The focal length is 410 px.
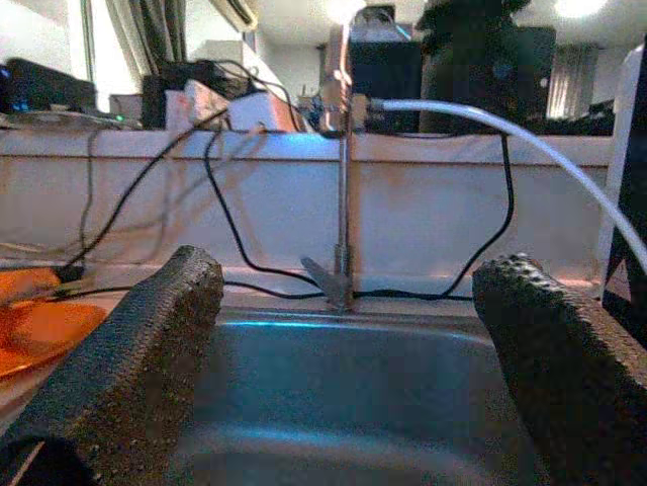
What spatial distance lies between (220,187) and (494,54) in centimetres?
41.4

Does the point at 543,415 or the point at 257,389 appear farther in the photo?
the point at 257,389

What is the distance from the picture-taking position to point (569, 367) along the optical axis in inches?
2.72

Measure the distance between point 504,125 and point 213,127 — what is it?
0.376 metres

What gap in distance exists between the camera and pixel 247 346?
0.505 meters

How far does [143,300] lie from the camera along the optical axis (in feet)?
0.238

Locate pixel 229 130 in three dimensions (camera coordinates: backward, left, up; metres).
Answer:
(-0.538, 0.124, 0.142)

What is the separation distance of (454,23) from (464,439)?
56.6 cm

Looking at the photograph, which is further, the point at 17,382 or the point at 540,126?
the point at 540,126

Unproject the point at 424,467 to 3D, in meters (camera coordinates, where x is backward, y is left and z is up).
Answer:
(-0.470, -0.116, -0.266)

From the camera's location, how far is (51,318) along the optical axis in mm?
449

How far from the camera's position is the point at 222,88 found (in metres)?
0.591

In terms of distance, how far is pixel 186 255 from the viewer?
90 millimetres

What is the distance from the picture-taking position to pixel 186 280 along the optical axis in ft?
0.265

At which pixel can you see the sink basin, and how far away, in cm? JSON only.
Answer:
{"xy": [344, 404], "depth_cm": 49.9}

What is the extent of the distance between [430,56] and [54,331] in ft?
2.036

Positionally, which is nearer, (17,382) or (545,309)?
(545,309)

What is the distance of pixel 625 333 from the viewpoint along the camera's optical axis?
0.066m
